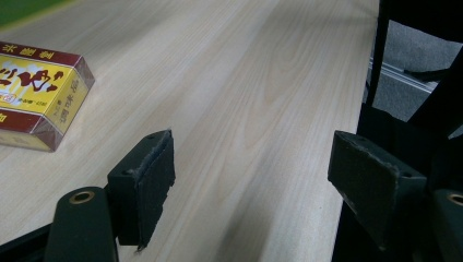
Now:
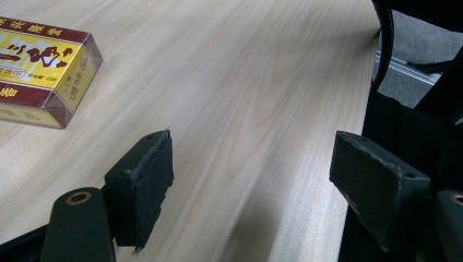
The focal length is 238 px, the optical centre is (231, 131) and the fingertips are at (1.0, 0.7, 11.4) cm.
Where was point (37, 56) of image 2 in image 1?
[28, 80]
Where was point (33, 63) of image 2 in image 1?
[23, 88]
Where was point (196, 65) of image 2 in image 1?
[188, 85]
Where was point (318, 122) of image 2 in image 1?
[311, 135]
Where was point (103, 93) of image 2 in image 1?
[94, 114]
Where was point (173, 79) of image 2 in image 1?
[164, 99]
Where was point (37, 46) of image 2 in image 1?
[28, 70]
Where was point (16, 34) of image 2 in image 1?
[8, 57]
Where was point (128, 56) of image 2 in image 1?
[120, 76]
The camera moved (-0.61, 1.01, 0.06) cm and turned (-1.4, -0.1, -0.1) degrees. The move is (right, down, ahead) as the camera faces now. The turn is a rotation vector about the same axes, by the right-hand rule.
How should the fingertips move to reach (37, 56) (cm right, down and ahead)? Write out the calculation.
Same point in image 1: (28, 80)
Lens distortion: small
Without the rotation = (28, 80) rotated by (1.4, 0.1, 0.1) degrees = (28, 74)
Parallax in y = 74 - 56 = 18 px
Pixels from centre = 74 - 131 = -57 px
Depth = (focal length * move down - pixels from centre * move ahead) / parallax = (238 * 1.01 - (-57) * 0.06) / 18 = (240.38 - (-3.42)) / 18 = 243.8 / 18 = 13.5 cm
Right of the camera = (x - centre x) * depth / focal length = (37 - 231) * 13.5 / 238 = -11.0 cm
Down from the camera = (y - centre y) * depth / focal length = (56 - 131) * 13.5 / 238 = -4.3 cm
Offset = (right, down, depth) - fingertips = (-11.0, -4.3, 13.5) - (1.0, 0.7, 11.4) = (-12.0, -5.0, 2.1) cm
Between the fingers? no
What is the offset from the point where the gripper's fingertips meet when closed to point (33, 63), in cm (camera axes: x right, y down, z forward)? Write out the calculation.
Same point in image 1: (23, 88)
Lens distortion: small
Without the rotation = (23, 88) rotated by (1.4, 0.1, 0.1) degrees = (23, 82)
Parallax in y = 82 - 63 = 19 px
Pixels from centre = 82 - 131 = -49 px
Depth = (focal length * move down - pixels from centre * move ahead) / parallax = (238 * 1.01 - (-49) * 0.06) / 19 = (240.38 - (-2.94)) / 19 = 243.32 / 19 = 12.8 cm
Right of the camera ≈ -10.8 cm
Down from the camera ≈ -3.7 cm
Offset = (right, down, depth) - fingertips = (-10.8, -3.7, 12.8) - (1.0, 0.7, 11.4) = (-11.8, -4.4, 1.4) cm
Between the fingers? no
